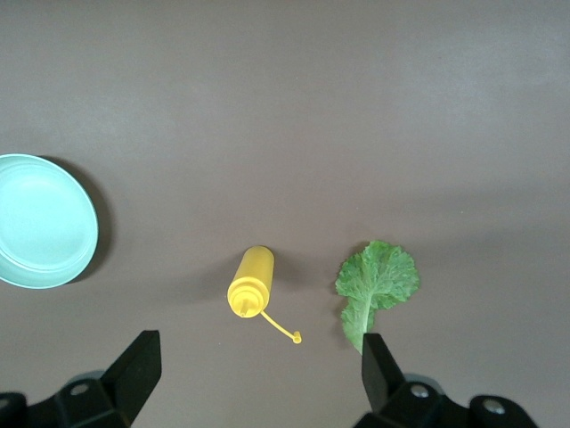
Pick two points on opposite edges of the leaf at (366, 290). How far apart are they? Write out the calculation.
Real size ≈ 13.9 cm
Opposite edges: (342, 319), (403, 250)
Size in the image = √((403 − 342)² + (319 − 250)²) = 92 px
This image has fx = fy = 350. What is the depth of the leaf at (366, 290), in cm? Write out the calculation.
Distance = focal length × real size ÷ size in the image = 350 × 13.9 ÷ 92 = 52.9 cm
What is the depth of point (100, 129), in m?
0.486
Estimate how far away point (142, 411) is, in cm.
58.0
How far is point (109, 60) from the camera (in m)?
0.468
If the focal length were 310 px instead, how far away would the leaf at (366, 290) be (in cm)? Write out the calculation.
Distance = focal length × real size ÷ size in the image = 310 × 13.9 ÷ 92 = 46.8 cm
